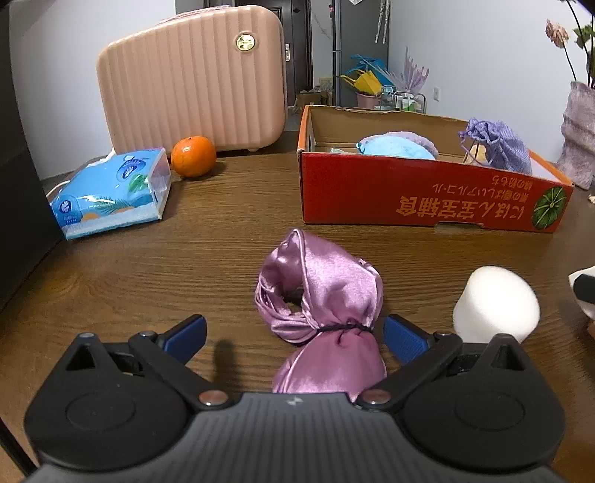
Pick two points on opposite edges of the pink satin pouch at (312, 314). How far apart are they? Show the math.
Actual size: about 6.6 cm
Edges: (261, 317), (380, 312)
Size in pixels = sqrt((380 - 261)^2 + (317 - 312)^2) = 119 px
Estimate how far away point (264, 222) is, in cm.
26.5
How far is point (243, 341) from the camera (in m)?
0.164
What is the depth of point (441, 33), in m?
1.167
